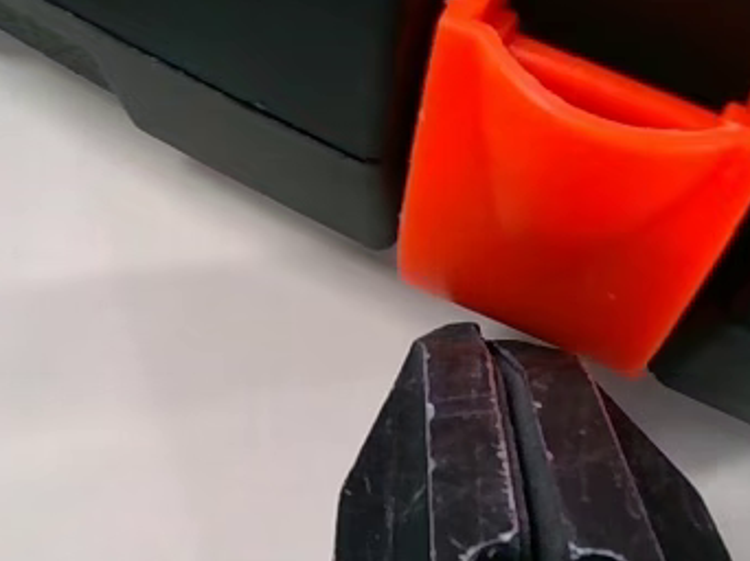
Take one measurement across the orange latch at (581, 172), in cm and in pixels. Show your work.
Physical size ≈ 2.7 cm
Edges: (419, 110), (736, 232)
Size in the image = sqrt((736 - 419)^2 + (232 - 110)^2) = 340 px
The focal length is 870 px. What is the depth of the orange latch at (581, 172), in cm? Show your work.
Distance = focal length * physical size / size in the image = 870 * 2.7 / 340 = 6.9 cm
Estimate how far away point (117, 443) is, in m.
0.110
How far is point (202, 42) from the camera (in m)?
0.083
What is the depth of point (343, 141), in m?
0.084
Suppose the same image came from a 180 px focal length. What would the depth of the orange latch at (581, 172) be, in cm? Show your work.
Distance = focal length * physical size / size in the image = 180 * 2.7 / 340 = 1.4 cm
